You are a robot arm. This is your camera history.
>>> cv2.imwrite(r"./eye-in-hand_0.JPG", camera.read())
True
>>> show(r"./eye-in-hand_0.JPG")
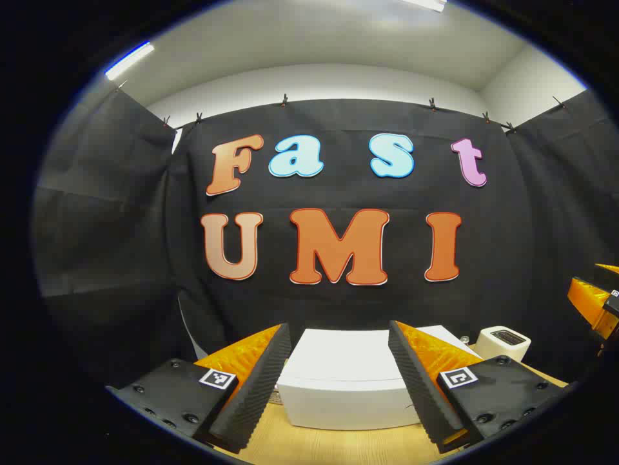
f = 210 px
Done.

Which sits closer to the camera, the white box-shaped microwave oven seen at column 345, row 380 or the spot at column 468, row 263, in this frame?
The white box-shaped microwave oven seen at column 345, row 380.

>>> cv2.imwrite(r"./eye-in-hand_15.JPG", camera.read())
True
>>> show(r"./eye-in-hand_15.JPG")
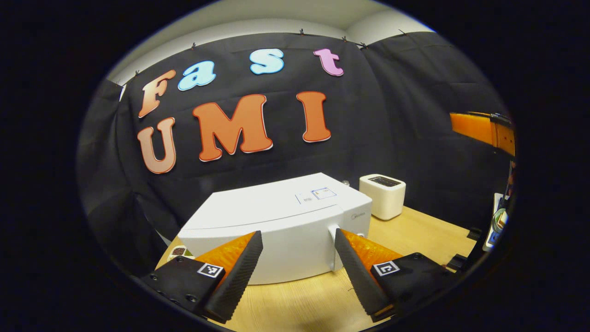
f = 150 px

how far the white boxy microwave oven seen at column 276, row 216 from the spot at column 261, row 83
27.5 inches.

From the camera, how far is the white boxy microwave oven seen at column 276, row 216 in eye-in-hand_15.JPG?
9.8 inches.

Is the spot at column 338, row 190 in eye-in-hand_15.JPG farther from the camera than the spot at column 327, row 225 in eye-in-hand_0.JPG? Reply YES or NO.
NO.

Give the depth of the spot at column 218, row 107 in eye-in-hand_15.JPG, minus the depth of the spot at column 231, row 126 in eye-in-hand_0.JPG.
-11.9 inches.

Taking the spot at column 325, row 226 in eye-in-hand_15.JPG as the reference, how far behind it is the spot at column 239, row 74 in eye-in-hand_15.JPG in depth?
13.2 inches.

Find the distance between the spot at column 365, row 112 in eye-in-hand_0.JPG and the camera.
31.3 inches.

